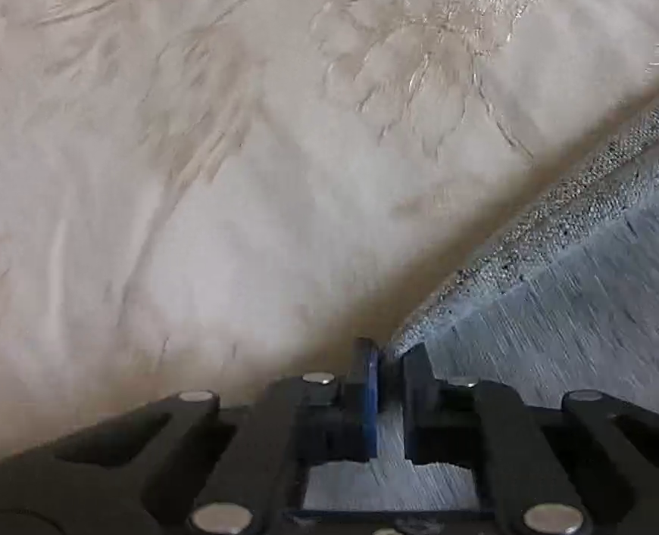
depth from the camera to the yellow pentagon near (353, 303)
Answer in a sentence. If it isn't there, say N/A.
N/A
